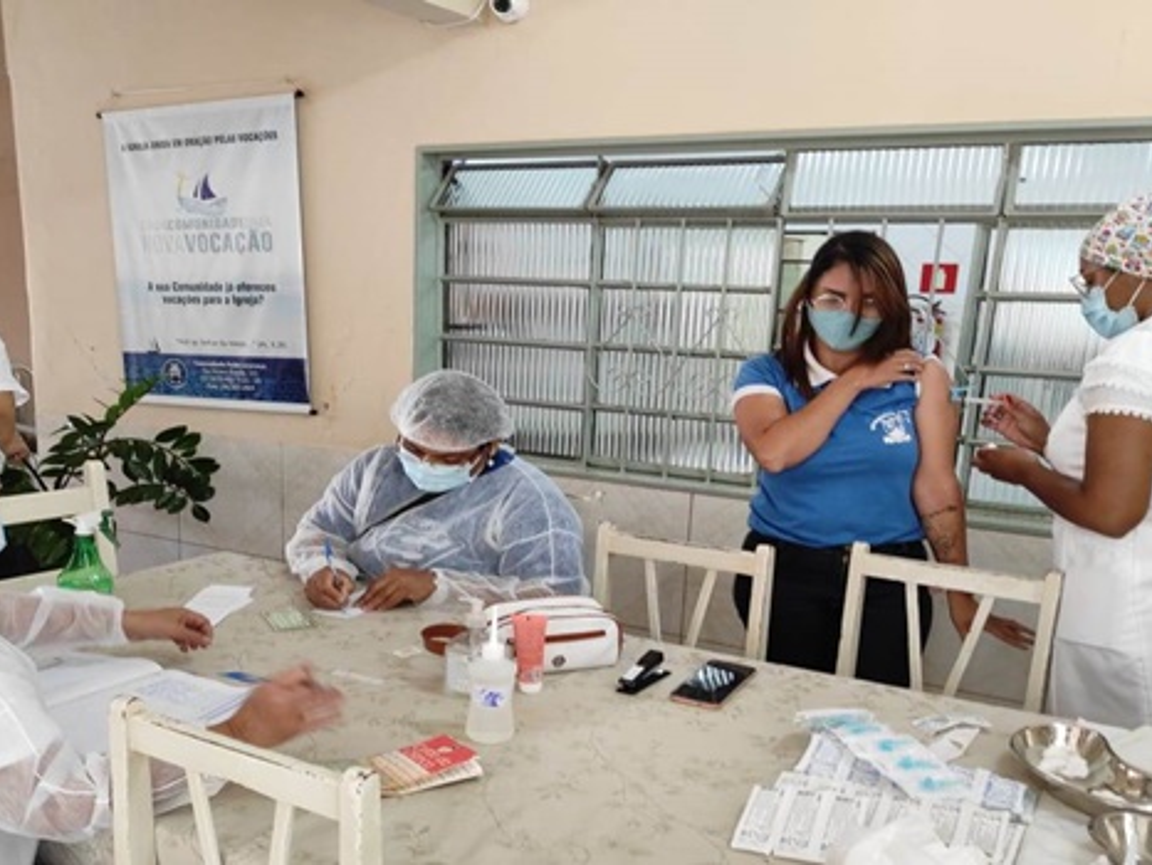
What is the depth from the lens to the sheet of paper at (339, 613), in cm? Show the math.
Opposite edges: (314, 613), (364, 590)
Actual size across the view: about 11.3 cm
Size in pixels = sqrt((364 - 314)^2 + (613 - 590)^2) = 55 px
Focal length: about 870 px
Distance from the camera = focal length * actual size / size in pixels = 870 * 11.3 / 55 = 178.7 cm
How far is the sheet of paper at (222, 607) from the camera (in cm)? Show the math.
Opposite edges: (183, 606), (253, 589)
Actual size across the view: about 15.0 cm
Size in pixels = sqrt((253 - 183)^2 + (606 - 589)^2) = 72 px
Distance from the camera = focal length * actual size / size in pixels = 870 * 15.0 / 72 = 181.2 cm
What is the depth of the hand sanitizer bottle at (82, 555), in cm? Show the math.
Opposite edges: (85, 514), (85, 591)
Actual size across the view: about 15.1 cm
Size in pixels = 591 - 514 = 77 px
Distance from the camera = focal length * actual size / size in pixels = 870 * 15.1 / 77 = 170.6 cm
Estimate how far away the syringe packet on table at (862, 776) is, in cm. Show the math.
Opposite edges: (803, 753), (1034, 804)
Actual size across the view: about 30.8 cm
Size in pixels = sqrt((1034 - 803)^2 + (804 - 753)^2) = 237 px
Distance from the camera = focal length * actual size / size in pixels = 870 * 30.8 / 237 = 113.1 cm
